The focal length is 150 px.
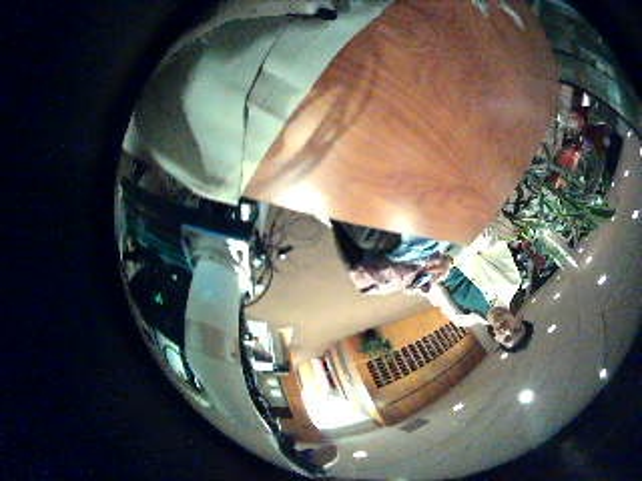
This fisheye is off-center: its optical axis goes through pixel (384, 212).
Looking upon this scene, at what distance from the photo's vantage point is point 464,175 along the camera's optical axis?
19.7cm

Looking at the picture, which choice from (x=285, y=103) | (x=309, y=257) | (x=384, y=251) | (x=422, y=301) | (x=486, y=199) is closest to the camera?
(x=285, y=103)

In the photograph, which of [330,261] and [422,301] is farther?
[422,301]

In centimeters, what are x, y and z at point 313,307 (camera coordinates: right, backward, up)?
(-103.3, -182.4, -139.1)

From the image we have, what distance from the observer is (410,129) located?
0.425ft

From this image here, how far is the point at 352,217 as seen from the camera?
16.3 cm

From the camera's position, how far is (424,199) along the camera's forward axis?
0.19m

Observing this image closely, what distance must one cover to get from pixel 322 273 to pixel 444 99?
5.560ft

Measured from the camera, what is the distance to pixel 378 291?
0.54 metres

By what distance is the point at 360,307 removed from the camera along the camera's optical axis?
2.37 metres

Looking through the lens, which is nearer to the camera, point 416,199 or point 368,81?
point 368,81

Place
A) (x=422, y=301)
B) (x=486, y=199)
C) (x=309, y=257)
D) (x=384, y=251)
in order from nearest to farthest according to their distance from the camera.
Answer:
(x=486, y=199), (x=384, y=251), (x=309, y=257), (x=422, y=301)

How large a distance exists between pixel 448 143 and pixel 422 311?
5.42 meters

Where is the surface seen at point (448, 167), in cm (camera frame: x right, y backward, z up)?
(7.9, -17.7, 5.6)

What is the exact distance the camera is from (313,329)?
234.8cm

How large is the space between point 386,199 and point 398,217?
36 millimetres

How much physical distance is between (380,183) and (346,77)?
0.10 m

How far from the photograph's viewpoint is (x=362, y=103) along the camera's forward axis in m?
0.10

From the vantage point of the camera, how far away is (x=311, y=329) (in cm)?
231.7

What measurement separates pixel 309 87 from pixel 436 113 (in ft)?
0.38

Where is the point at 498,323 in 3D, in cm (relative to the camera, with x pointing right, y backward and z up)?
(55.1, -50.3, -54.4)

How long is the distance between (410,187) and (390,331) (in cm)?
502.3
